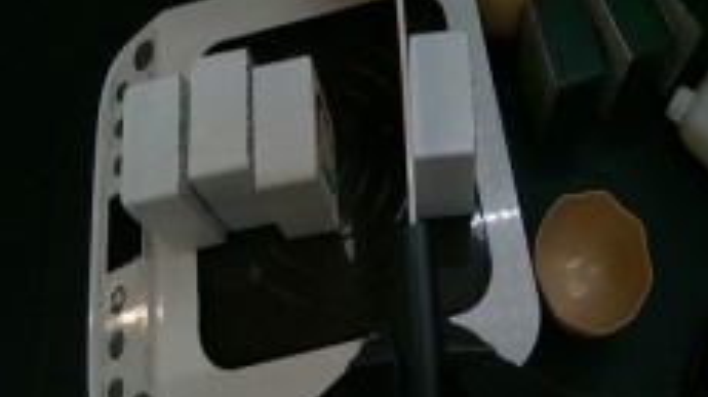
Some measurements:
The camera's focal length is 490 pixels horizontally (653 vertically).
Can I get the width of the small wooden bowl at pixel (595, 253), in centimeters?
~4.2 cm

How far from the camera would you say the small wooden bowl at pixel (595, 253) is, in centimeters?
~19.9 cm

